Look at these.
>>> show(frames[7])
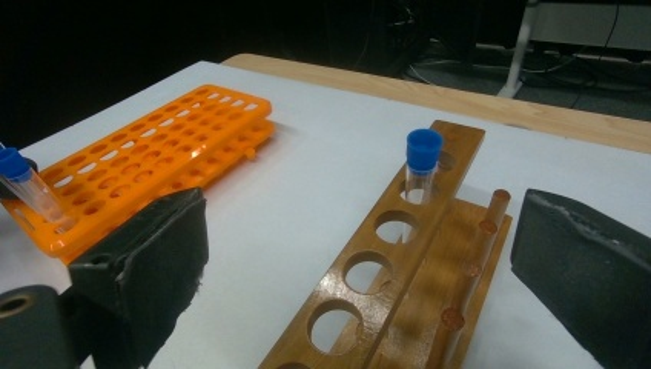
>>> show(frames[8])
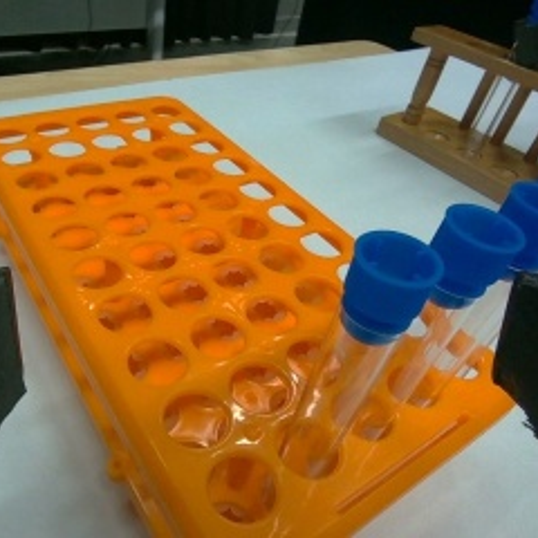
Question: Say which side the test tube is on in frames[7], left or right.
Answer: left

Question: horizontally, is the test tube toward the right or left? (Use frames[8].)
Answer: right

